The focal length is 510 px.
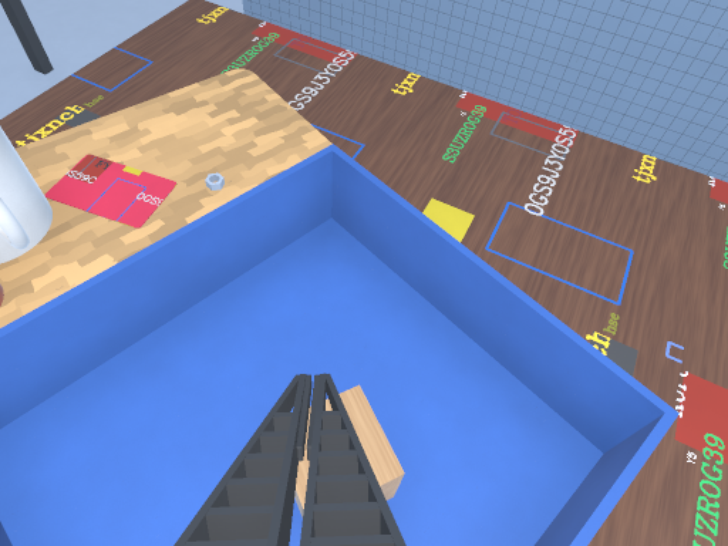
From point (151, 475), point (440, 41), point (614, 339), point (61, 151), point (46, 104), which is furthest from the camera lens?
point (440, 41)

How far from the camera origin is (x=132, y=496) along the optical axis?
0.893 ft

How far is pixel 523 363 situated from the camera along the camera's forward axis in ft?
1.02

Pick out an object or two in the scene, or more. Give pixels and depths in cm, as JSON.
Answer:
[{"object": "bin", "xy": [280, 303], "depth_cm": 34.9}, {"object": "nut", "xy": [213, 182], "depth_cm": 40.7}, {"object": "card", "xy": [111, 191], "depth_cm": 40.3}]

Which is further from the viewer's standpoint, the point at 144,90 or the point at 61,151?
the point at 144,90

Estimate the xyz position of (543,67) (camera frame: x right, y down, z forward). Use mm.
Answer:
(199, -227, 561)

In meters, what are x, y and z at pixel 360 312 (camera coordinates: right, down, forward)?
(-0.002, 0.027, 0.349)

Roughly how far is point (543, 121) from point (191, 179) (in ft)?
1.09

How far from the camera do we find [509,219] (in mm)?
413

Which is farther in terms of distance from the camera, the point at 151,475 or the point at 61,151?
the point at 61,151

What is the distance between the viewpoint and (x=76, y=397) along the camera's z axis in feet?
0.99

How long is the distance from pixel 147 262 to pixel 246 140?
0.650 ft

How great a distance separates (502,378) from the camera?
32.6 centimetres

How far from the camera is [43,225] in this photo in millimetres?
371

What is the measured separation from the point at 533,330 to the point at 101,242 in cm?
30.7

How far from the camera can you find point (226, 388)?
1.019 feet

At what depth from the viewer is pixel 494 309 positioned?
0.30 meters

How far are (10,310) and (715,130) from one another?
25.59 inches
